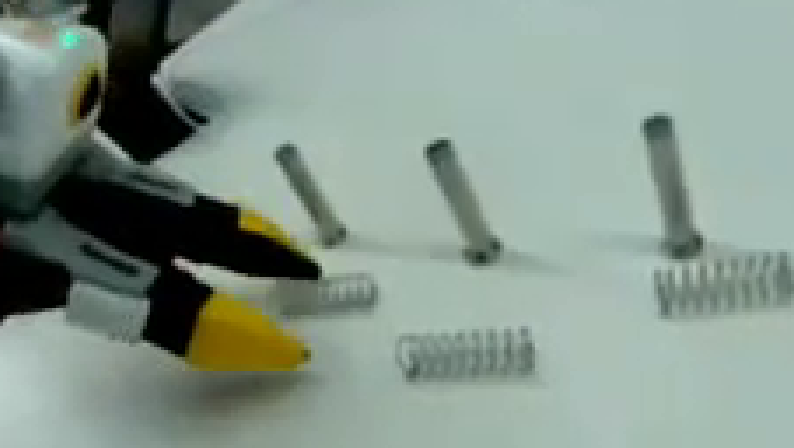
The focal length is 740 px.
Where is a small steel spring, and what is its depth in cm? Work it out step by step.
Position in the image: (459, 355)
Endpoints: (396, 358), (533, 350)
Size in the image = √((533 - 396)² + (358 - 350)²) = 137 px
Actual size ≈ 5.3 cm
Distance from the camera = focal length × actual size / size in the image = 740 × 5.3 / 137 = 28.6 cm
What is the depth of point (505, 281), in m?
0.30
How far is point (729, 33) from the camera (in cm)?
36.7
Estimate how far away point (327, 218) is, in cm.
37.1
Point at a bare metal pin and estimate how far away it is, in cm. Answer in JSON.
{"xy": [480, 243], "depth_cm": 31.1}
